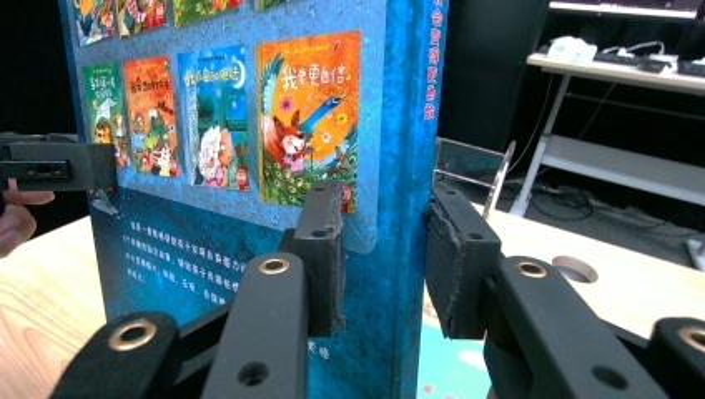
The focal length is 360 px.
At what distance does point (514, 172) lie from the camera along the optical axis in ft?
6.443

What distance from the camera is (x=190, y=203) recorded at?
16.4cm

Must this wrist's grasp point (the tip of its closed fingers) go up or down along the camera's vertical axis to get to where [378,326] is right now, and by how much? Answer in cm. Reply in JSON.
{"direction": "down", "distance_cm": 2.6}

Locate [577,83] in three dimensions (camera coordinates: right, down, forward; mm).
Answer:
(1028, -528, 1621)

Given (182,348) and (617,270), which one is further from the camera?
(617,270)

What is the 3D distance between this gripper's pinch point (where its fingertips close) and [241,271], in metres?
0.067

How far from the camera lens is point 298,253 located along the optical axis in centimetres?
7.4

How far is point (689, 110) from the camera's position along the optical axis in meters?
1.468

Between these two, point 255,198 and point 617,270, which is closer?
point 255,198

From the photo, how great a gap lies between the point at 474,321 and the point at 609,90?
197.3 centimetres

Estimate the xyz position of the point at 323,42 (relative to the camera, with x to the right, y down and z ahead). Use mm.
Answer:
(-7, -40, 92)

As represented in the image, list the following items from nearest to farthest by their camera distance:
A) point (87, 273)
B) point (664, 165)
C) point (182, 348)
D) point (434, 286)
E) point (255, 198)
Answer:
point (182, 348) < point (434, 286) < point (255, 198) < point (87, 273) < point (664, 165)

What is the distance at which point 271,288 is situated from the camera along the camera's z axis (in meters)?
0.064

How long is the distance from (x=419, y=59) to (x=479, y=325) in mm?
61

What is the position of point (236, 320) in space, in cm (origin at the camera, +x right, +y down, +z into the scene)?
(-1.8, 1.9, 5.7)

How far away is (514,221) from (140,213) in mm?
467

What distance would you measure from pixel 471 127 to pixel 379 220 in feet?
6.045

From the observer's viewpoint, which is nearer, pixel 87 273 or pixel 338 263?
pixel 338 263

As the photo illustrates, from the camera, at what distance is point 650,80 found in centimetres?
112.9

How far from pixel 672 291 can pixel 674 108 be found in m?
1.551

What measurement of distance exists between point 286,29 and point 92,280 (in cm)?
38.2

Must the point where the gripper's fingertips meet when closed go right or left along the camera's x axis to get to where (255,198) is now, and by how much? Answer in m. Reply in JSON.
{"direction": "left", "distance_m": 0.043}

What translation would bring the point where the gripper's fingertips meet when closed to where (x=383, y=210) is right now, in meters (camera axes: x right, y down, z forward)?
(-0.001, -0.006, -0.022)

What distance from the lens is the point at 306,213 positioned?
8.3 cm

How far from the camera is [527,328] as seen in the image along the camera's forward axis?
5.9 centimetres

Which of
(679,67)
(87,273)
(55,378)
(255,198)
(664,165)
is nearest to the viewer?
(255,198)

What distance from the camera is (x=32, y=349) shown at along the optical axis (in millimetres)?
293
